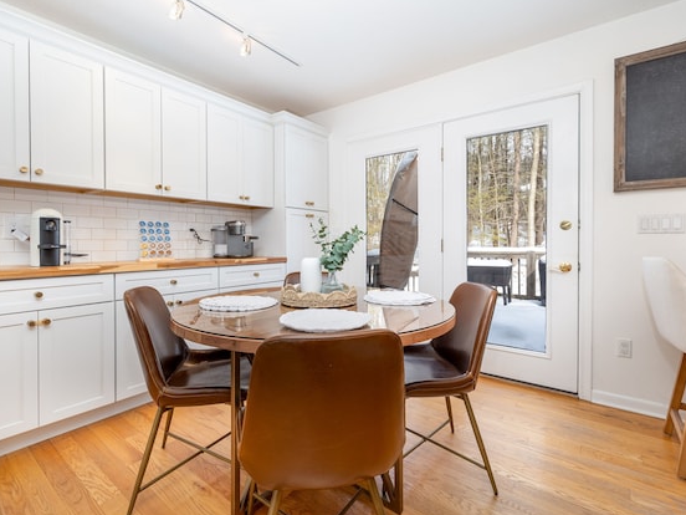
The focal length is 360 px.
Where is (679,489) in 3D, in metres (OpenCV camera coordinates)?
(1.44, 0.99, 1.59)

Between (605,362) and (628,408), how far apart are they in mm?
291

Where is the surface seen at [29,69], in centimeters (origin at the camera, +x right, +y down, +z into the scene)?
(-173, -104, 198)

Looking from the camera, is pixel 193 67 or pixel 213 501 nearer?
pixel 213 501

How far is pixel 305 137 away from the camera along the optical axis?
359cm

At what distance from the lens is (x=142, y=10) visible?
2.17m

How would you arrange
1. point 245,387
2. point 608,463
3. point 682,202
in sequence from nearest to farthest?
1. point 245,387
2. point 608,463
3. point 682,202

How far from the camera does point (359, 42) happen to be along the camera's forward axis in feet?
8.54

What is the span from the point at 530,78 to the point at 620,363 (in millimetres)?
2054

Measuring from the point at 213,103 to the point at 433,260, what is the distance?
224 cm

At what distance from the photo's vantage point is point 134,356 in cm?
229

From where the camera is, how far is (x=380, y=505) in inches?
40.7

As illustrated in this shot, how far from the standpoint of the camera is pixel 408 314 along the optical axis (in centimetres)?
145

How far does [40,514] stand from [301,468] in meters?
1.31

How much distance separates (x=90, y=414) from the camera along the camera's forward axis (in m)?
2.17

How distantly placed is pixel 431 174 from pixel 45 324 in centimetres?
286

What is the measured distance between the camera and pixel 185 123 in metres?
2.77

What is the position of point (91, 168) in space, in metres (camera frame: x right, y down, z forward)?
(-1.58, -0.56, 2.26)

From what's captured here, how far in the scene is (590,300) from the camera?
2496mm

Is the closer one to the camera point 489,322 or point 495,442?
point 489,322

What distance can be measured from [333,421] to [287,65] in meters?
2.81

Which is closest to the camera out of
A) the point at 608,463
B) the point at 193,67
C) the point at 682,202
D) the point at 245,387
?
the point at 245,387

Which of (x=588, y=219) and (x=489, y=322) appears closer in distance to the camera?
(x=489, y=322)
